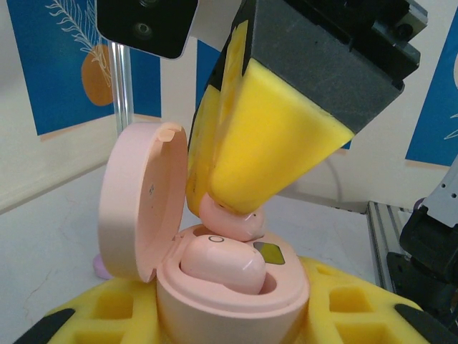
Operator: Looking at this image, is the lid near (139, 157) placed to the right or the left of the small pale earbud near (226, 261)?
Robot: left
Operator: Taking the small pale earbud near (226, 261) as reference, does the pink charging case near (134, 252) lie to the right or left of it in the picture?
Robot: left
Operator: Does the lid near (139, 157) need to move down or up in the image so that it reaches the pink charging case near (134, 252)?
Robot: down
